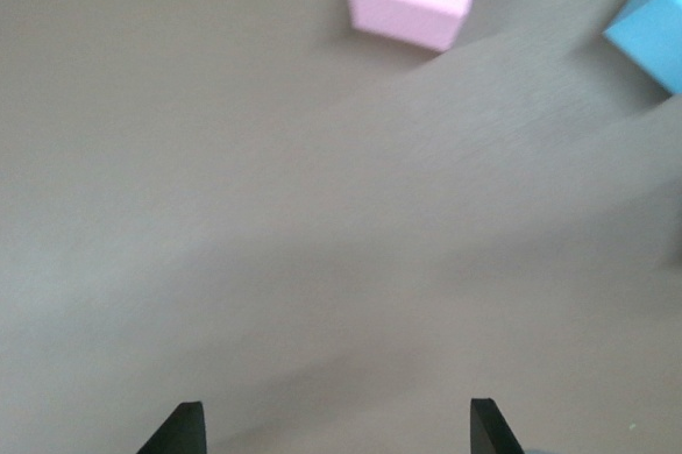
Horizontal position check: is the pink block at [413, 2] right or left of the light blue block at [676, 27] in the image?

left

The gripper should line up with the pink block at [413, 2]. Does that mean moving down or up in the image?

up

